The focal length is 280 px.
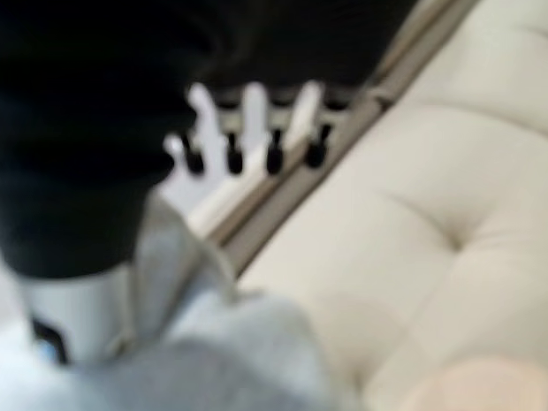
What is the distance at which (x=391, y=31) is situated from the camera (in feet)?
0.26

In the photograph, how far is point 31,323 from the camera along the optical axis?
75 mm

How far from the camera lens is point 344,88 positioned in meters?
0.09

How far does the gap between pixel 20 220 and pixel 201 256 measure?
6.0 centimetres

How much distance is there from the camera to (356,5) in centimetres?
7.4

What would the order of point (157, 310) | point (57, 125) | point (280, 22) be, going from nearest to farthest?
1. point (57, 125)
2. point (280, 22)
3. point (157, 310)

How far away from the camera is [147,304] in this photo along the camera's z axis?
94 mm

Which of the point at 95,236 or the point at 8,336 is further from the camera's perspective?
the point at 8,336

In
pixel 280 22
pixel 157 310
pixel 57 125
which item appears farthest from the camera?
pixel 157 310

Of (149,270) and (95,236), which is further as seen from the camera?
(149,270)

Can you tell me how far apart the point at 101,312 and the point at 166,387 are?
34 mm

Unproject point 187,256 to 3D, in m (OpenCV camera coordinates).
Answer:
(-0.033, 0.020, 0.104)

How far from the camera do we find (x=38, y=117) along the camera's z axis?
46mm

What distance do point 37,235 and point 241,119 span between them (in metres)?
0.09

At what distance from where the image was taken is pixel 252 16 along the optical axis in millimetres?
62

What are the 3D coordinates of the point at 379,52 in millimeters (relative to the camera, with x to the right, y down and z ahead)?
(30, -43, 83)

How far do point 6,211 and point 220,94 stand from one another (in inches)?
2.74

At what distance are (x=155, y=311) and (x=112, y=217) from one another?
0.160 feet

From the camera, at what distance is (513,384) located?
0.603ft

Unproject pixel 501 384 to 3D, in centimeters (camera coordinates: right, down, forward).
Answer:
(15.1, 11.9, 18.6)

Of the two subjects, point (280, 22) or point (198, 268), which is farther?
point (198, 268)

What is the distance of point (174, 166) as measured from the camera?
6.8cm
